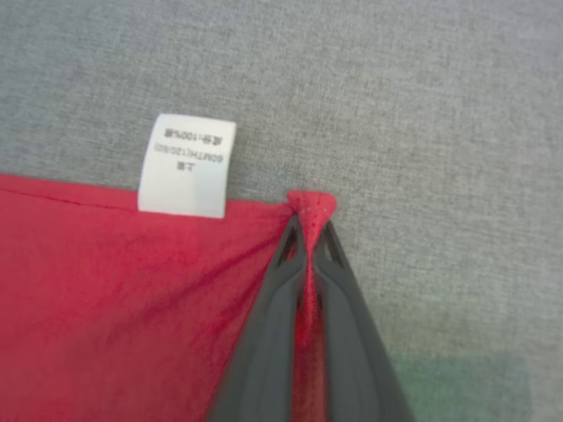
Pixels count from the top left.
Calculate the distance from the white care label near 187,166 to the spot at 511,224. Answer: Approx. 11.2 cm
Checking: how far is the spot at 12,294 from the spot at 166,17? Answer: Approx. 10.6 cm
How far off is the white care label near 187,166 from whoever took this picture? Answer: Approx. 9.1 cm
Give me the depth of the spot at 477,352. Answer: Approx. 8.9 cm
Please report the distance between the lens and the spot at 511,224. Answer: Approx. 9.3 cm
